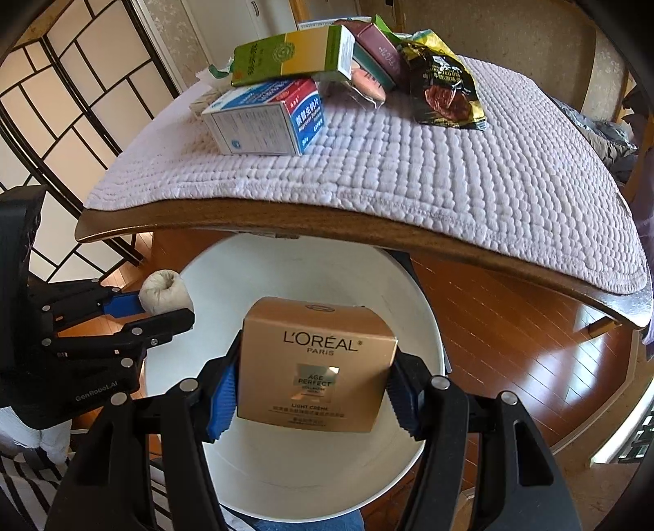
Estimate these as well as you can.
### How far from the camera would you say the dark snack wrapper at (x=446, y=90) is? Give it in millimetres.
Approximately 149 millimeters.

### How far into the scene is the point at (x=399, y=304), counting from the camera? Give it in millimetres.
Approximately 195 millimeters.

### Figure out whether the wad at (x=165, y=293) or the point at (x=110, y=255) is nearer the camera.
The wad at (x=165, y=293).

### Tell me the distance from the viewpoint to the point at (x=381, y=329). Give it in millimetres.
Approximately 98 millimeters.

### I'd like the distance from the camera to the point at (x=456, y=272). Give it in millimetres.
Approximately 996 millimeters.

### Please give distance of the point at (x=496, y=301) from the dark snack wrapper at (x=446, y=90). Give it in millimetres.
Approximately 1057 millimeters.

